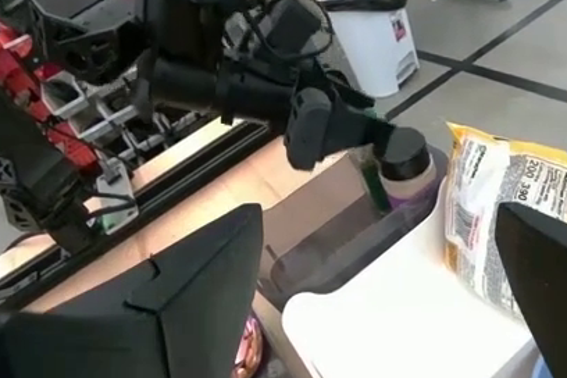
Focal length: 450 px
Which side of the photo is the yellow chip bag at pixel (506, 170) not on, right or left?
left
After a horizontal flip (left swapped with right), which half of the image would the dark lid be in, left or right?
left
If someone looks at this photo as it is, which side, right or left, should they search for the yellow chip bag at pixel (506, 170)?
right
Which way should the dark lid slide to reach the farther side edge of the photo, right or left?
left
